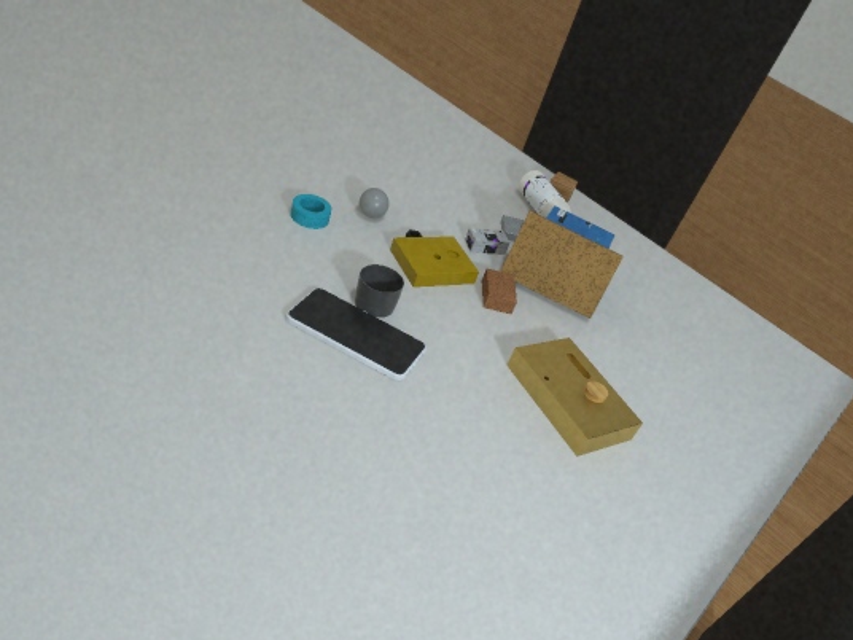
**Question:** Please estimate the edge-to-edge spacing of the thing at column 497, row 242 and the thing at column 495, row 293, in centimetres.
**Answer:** 6.1

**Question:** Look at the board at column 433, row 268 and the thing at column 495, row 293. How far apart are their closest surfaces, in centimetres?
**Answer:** 1.0

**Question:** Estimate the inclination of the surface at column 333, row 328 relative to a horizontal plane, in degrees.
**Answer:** 1

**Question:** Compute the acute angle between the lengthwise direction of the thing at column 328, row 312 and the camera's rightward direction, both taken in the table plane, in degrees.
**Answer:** 25

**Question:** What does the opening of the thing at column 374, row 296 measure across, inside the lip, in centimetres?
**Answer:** 4.9

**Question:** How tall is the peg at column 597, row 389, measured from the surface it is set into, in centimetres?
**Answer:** 0.7

